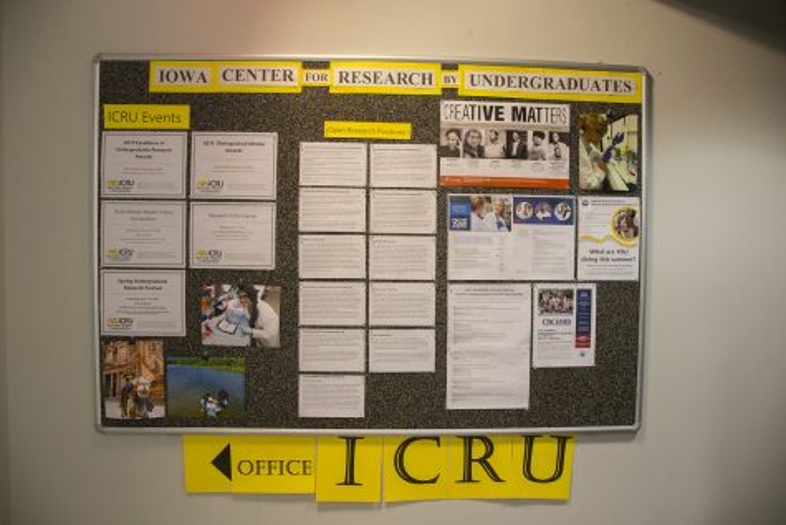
The camera sees the metal board frame edge at a depth of 1.42 m.
As the crow flies, the surface at x=50, y=174 to the surface at x=234, y=443 is 1.08 m.
From where the picture was taken, the surface at x=139, y=4 is about 1.41 m away.
The photograph of students at x=242, y=318 lies at roughly 1.41 m from the camera.
The camera sees the blue-tinted photo at x=206, y=388 at a depth of 1.42 m.
From the viewpoint of this photo, the surface at x=234, y=443 is 1.45 m away.
